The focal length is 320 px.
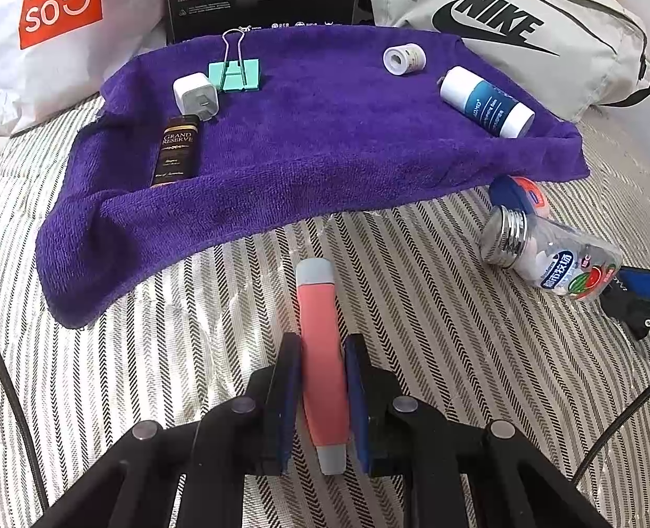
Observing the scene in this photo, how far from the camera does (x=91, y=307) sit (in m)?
0.12

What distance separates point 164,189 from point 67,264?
53 millimetres

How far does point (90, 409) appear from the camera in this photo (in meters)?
0.10

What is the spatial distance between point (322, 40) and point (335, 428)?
312mm

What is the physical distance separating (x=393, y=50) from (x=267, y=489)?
12.90 inches

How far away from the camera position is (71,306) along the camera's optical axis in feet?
0.35

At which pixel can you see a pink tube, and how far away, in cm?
[321,353], 11.6 cm

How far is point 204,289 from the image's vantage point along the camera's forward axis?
5.44 inches

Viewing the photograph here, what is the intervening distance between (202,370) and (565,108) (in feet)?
1.41

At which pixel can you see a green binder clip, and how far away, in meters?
(236,72), 0.215 meters

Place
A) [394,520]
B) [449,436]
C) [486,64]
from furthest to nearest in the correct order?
[486,64]
[394,520]
[449,436]

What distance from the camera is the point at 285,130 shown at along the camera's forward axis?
196 millimetres

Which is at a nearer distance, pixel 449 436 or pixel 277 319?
pixel 449 436

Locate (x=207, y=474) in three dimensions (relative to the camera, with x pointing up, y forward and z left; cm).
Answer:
(-4.5, 5.4, 2.5)

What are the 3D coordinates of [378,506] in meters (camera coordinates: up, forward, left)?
(-0.091, 0.094, -0.020)

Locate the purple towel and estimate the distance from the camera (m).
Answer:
(326, 160), 0.136 m

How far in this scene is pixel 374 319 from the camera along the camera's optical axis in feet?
0.45

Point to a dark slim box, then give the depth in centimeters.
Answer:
[175, 150], 16.8 centimeters

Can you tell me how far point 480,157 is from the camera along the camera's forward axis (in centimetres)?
15.7

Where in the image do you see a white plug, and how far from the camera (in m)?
[196, 97], 0.184 m

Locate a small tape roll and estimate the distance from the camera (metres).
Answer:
(403, 58), 0.242 metres

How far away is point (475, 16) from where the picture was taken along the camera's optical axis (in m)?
0.24

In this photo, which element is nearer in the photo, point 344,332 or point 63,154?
point 344,332
